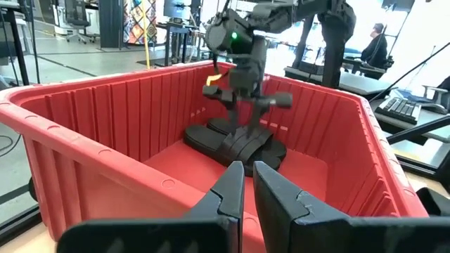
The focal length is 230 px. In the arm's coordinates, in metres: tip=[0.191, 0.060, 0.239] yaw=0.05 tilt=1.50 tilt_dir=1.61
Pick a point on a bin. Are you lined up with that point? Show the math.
Bin: at (117, 169)
Going straight down, the gripper lands at: (228, 240)
Gap right in the image ≈ -0.084 m
Gap up in the image ≈ 0.048 m
Image right, in the arm's axes = (cos(yaw), sin(yaw)) = (cos(0.05), sin(0.05)) = (0.999, 0.050)
Image up, in the arm's axes = (-sin(yaw), cos(yaw)) = (-0.050, 0.999)
Move = gap right · image right + gap up · image up = -0.084 · (0.999, 0.050) + 0.048 · (-0.050, 0.999) = (-0.086, 0.044) m
New position = tip + move = (0.191, 0.060) + (-0.086, 0.044) = (0.105, 0.104) m
Distance to move = √((-0.086)² + 0.044²) = 0.097 m
Lined up (within 0.02 m)? 0.097 ≥ 0.02, so no
